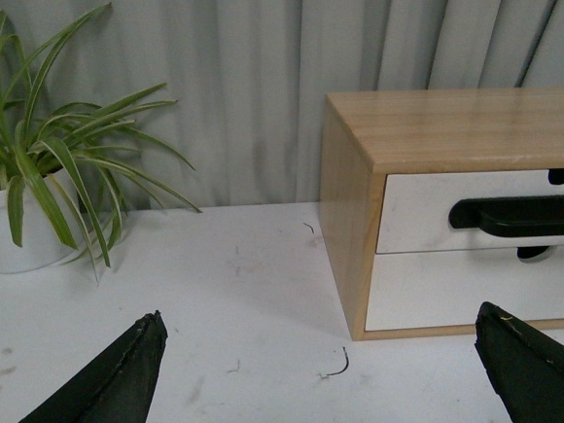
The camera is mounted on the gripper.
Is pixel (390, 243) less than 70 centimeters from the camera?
yep

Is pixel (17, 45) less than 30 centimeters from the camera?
nope

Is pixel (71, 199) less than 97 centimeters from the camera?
yep

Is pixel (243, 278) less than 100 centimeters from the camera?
yep

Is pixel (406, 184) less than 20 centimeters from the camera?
nope

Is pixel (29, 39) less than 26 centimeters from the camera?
nope

